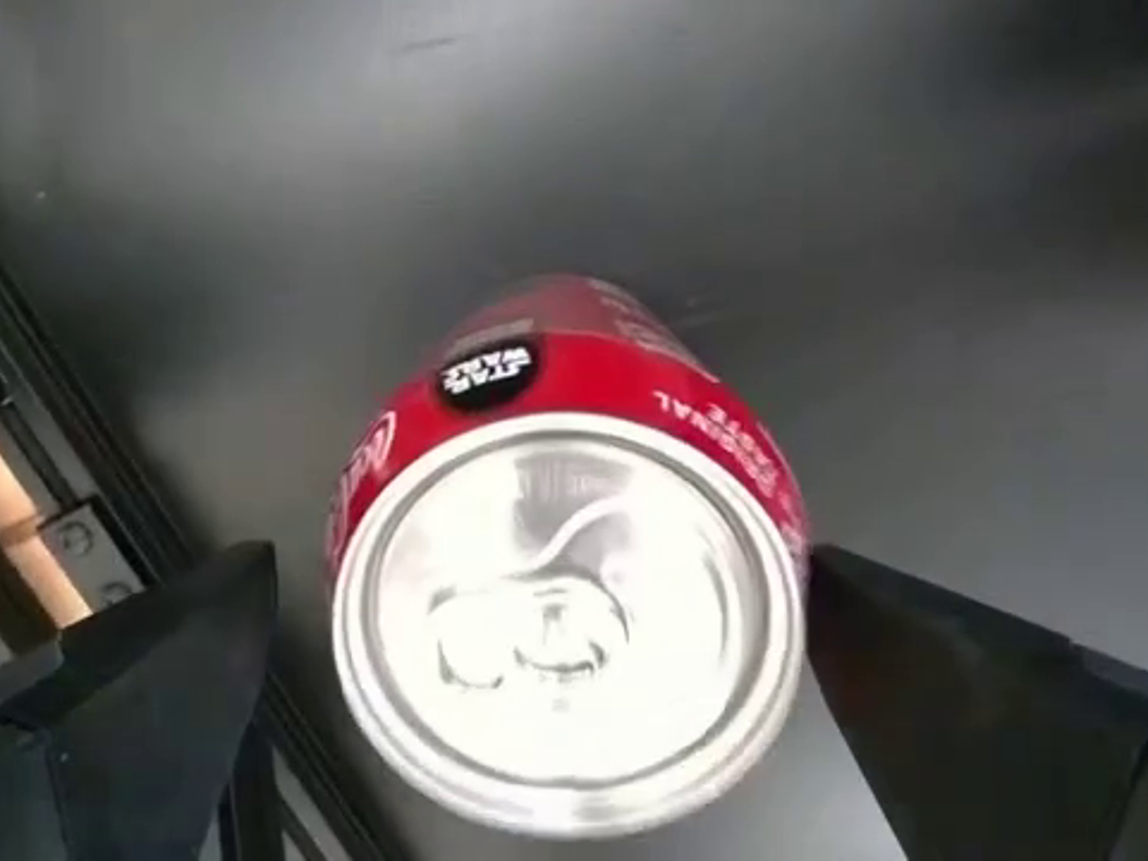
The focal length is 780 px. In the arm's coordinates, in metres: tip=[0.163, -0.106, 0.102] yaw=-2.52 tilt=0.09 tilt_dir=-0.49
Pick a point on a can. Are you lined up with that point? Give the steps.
Can: at (565, 541)
Where the gripper would land: (535, 573)
Offset right in the picture: about 0.002 m
Offset up in the picture: about 0.013 m
Picture right, in the arm's axes = (cos(yaw), sin(yaw)) = (cos(-2.52), sin(-2.52)) = (-0.813, -0.582)
Picture up, in the arm's axes = (-sin(yaw), cos(yaw)) = (0.582, -0.813)
Move = offset right * picture right + offset up * picture up = 0.002 * (-0.813, -0.582) + 0.013 * (0.582, -0.813) = (0.006, -0.012) m
Target = tip + move = (0.163, -0.106) + (0.006, -0.012) = (0.169, -0.118) m
Distance to move = sqrt(0.006^2 + (-0.012)^2) = 0.013 m
Lined up (within 0.02 m)? 0.013 < 0.02, so yes
